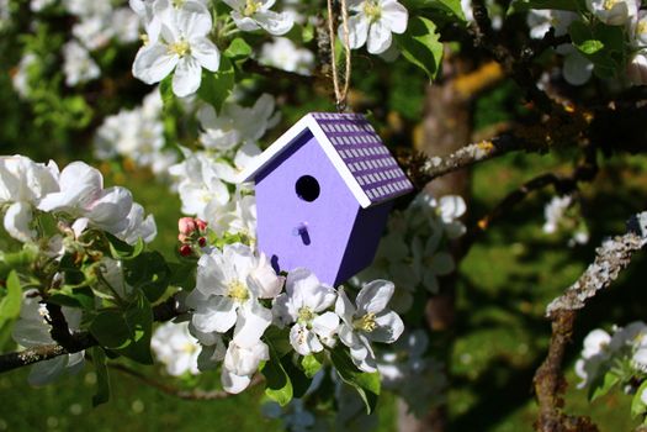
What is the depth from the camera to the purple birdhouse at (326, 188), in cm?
61.2
